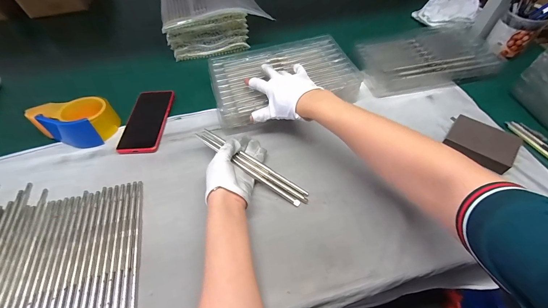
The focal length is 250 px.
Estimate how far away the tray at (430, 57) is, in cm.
58.2
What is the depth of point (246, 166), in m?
0.412
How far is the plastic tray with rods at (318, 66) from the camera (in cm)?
52.4
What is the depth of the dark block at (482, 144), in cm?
43.3
